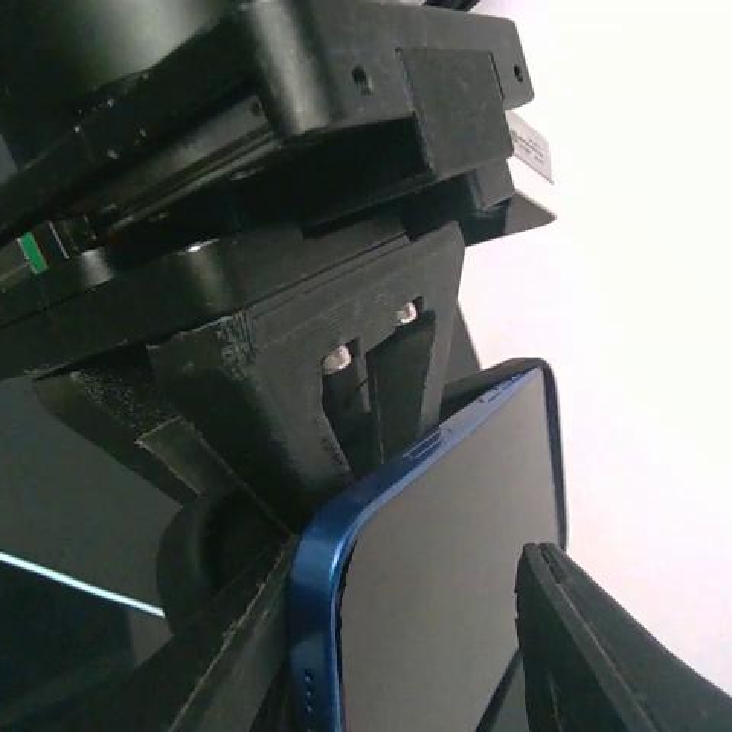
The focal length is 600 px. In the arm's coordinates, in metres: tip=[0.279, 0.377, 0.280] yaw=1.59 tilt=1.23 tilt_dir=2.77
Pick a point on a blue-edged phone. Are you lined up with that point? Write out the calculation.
Blue-edged phone: at (400, 593)
Going straight down, the gripper lands at: (404, 577)
Error right in the image ≈ 0.000 m
Error up in the image ≈ -0.002 m
Image right, in the arm's axes = (cos(yaw), sin(yaw)) = (cos(1.59), sin(1.59)) = (-0.019, 1.000)
Image up, in the arm's axes = (-sin(yaw), cos(yaw)) = (-1.000, -0.019)
Move = error right · image right + error up · image up = 0.000 · (-0.019, 1.000) + (-0.002) · (-1.000, -0.019) = (0.002, 0.000) m
Target = tip + move = (0.279, 0.377) + (0.002, 0.000) = (0.281, 0.377) m
Distance to move = √(0.002² + 0.000²) = 0.002 m
Lined up (within 0.02 m)? 0.002 < 0.02, so yes
